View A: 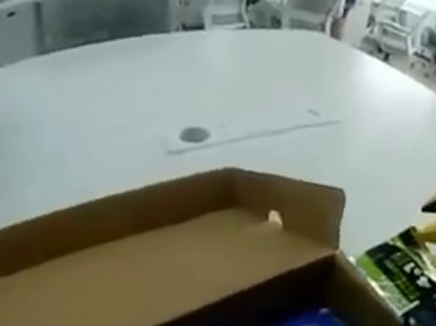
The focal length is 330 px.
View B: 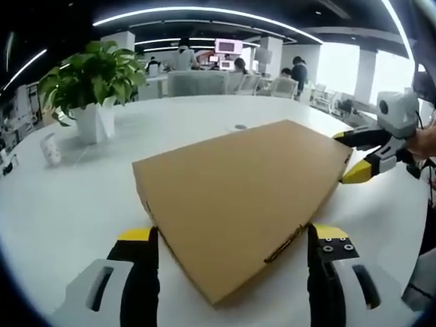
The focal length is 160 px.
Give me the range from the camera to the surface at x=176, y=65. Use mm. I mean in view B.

About 2281 mm.

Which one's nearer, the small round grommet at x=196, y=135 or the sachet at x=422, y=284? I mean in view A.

The sachet, it seems.

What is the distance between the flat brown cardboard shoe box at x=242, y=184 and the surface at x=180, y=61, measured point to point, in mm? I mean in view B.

2751 mm

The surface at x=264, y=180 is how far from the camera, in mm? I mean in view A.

Roughly 272 mm.

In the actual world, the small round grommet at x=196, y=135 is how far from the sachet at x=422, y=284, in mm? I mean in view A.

Straight line: 337 mm.

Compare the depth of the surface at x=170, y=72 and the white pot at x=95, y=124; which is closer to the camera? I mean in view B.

Closer: the white pot at x=95, y=124

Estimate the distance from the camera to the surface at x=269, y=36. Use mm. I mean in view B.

About 4483 mm from the camera.

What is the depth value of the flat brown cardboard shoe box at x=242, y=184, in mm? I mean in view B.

Maybe 135 mm.

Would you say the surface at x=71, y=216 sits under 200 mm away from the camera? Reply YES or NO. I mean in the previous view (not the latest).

NO

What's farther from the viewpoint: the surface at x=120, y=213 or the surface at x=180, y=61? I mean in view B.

The surface at x=180, y=61, it's more distant.

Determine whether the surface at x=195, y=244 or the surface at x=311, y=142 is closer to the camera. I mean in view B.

The surface at x=195, y=244.

